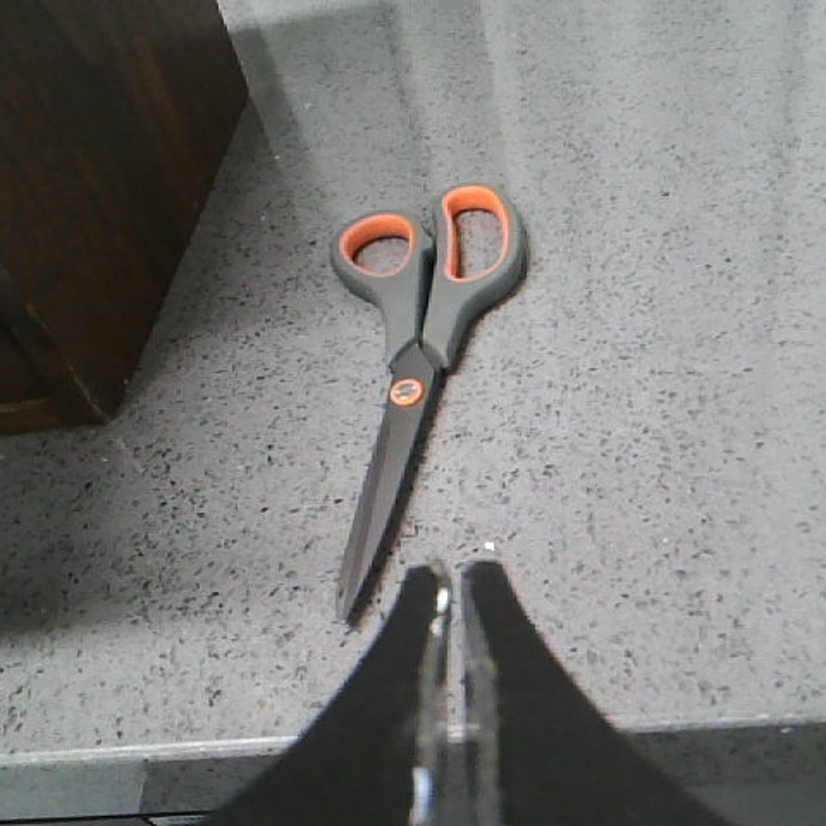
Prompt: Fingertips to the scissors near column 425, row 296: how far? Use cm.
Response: 21.1 centimeters

